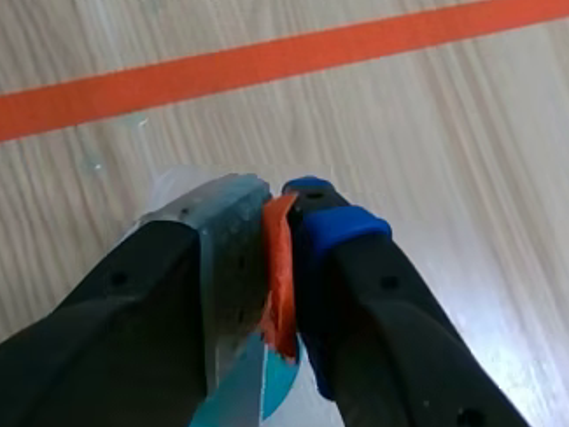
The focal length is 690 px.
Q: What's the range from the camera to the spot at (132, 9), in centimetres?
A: Roughly 32.5 cm.
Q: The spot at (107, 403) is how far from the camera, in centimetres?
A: Roughly 8.1 cm.
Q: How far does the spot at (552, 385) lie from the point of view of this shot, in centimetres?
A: Roughly 34.7 cm.
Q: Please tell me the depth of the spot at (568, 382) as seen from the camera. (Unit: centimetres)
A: Roughly 35.0 cm.
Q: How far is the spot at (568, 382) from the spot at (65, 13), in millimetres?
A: Roughly 308 mm.
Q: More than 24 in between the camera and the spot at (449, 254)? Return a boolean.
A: False
